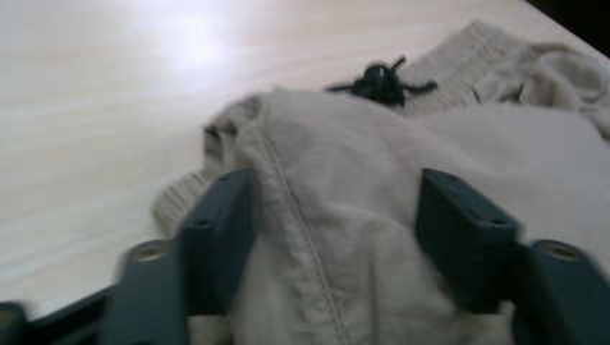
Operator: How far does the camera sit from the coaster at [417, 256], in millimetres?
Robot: no coaster in this image
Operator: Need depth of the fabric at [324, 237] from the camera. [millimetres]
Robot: 103
